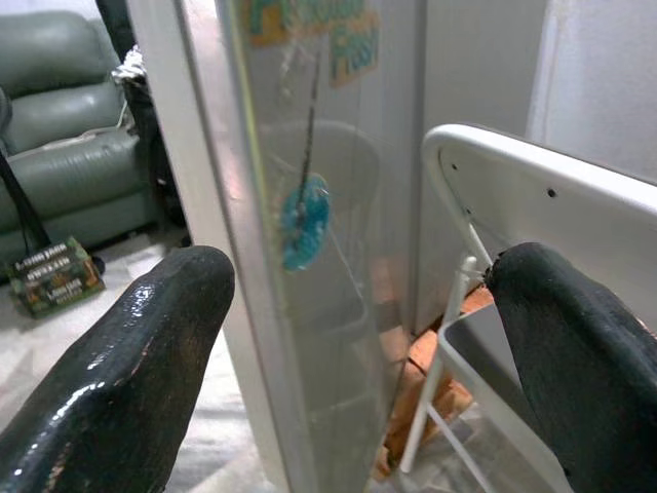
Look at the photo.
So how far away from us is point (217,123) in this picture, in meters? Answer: 0.248
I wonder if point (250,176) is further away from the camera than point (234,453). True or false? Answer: false
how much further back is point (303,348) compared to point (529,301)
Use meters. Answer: 0.280
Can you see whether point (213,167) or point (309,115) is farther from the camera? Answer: point (309,115)
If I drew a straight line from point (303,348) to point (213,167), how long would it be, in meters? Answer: 0.180
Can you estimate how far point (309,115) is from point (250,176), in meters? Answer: 0.079
